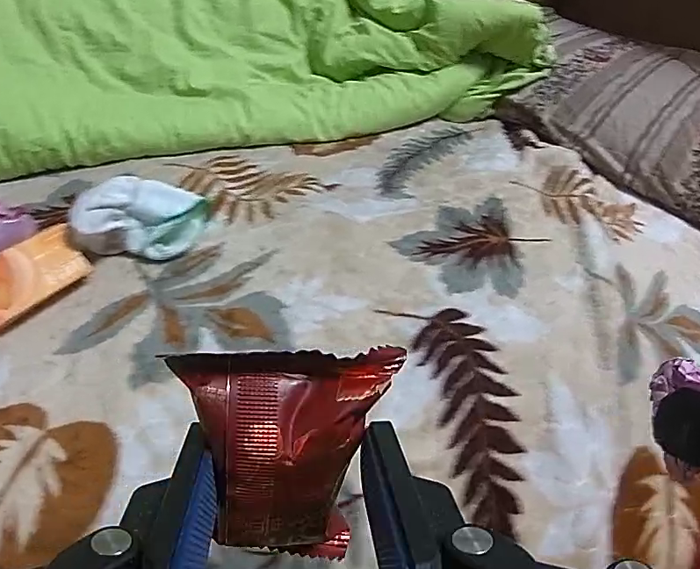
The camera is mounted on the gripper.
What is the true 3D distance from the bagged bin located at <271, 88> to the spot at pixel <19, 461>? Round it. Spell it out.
Not in this picture.
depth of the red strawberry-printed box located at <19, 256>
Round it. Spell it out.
Not in the image.
